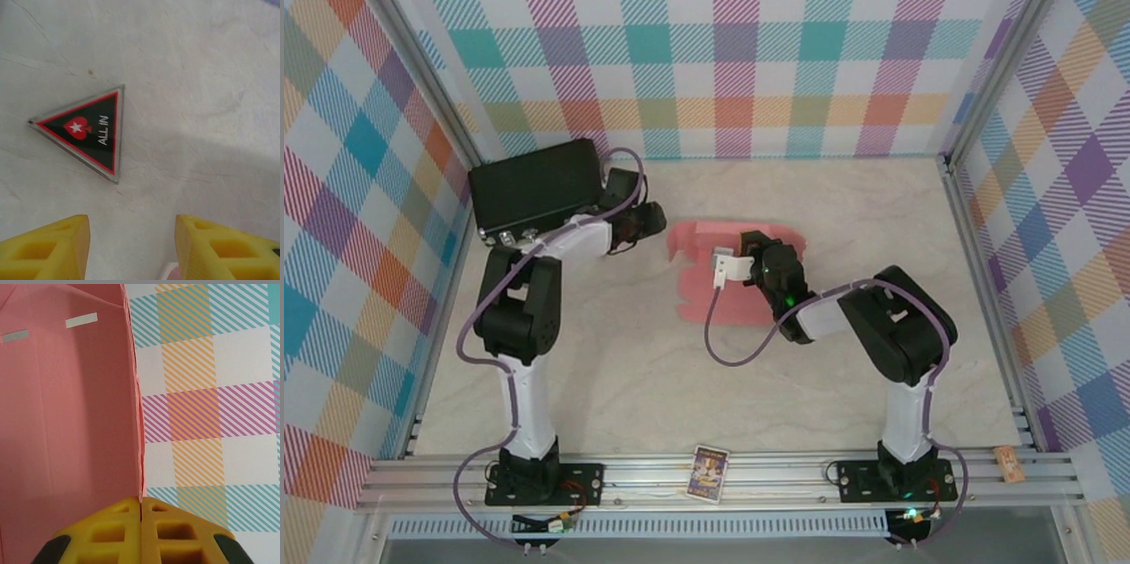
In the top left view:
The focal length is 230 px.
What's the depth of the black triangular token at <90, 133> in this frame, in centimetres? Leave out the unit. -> 14.7
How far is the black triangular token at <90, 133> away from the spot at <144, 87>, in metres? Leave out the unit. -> 0.060
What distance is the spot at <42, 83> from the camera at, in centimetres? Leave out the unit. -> 14.8
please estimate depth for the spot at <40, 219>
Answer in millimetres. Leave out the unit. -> 134
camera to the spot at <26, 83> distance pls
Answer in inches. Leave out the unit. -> 5.7
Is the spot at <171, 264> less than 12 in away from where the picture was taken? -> yes
